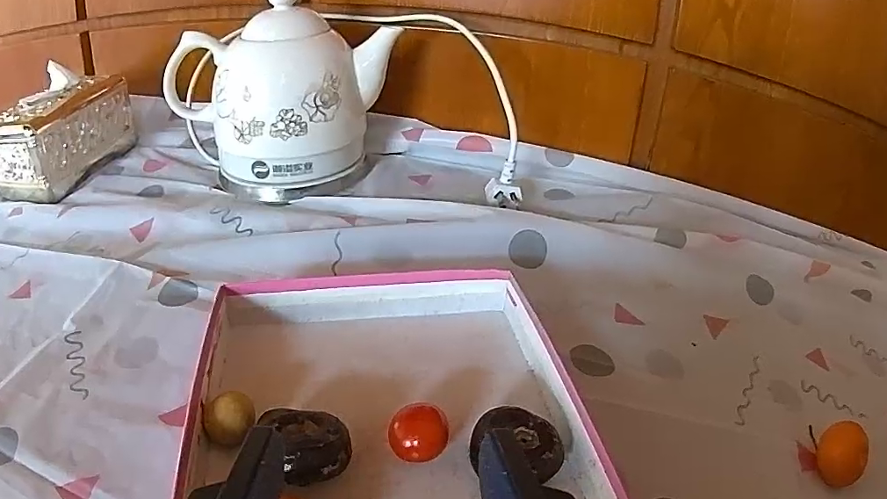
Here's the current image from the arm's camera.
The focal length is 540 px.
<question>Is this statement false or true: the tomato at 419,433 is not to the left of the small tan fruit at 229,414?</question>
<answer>True.</answer>
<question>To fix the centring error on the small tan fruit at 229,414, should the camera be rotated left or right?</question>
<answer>Left.</answer>
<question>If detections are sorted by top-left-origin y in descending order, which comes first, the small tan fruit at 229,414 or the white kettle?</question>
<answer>The small tan fruit.</answer>
